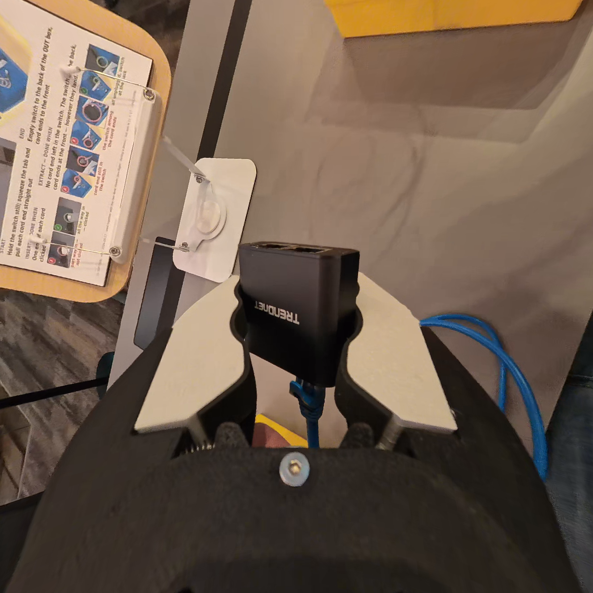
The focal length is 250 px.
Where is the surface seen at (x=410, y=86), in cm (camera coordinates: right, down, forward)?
(15.0, -27.6, 32.6)

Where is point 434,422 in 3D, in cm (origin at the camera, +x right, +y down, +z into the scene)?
(3.4, 3.1, 6.1)

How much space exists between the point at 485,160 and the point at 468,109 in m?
0.067

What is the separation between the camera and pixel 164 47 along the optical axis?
1734 millimetres

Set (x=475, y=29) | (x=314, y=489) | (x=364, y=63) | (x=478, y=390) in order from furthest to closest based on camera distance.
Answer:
(x=364, y=63) > (x=475, y=29) > (x=478, y=390) > (x=314, y=489)

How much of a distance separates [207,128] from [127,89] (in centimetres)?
22.3

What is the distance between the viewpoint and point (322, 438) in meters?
0.359

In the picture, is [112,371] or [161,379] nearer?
[161,379]

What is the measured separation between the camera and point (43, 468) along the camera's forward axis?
7.369ft

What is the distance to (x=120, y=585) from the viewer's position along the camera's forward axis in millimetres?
37

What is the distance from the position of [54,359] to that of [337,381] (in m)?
3.140

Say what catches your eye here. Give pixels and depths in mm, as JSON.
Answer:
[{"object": "white stand", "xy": [221, 221], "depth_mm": 458}, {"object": "black ethernet switch", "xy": [298, 308], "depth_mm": 92}, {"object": "grey table", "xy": [417, 192], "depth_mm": 317}, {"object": "wooden board", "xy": [162, 75], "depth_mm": 308}]

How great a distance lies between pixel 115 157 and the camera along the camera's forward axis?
302mm

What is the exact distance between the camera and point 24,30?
0.266m

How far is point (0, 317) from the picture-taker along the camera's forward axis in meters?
2.923

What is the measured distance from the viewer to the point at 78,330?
208.4 cm

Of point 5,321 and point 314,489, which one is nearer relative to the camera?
point 314,489

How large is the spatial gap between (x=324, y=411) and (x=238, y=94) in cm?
57.3
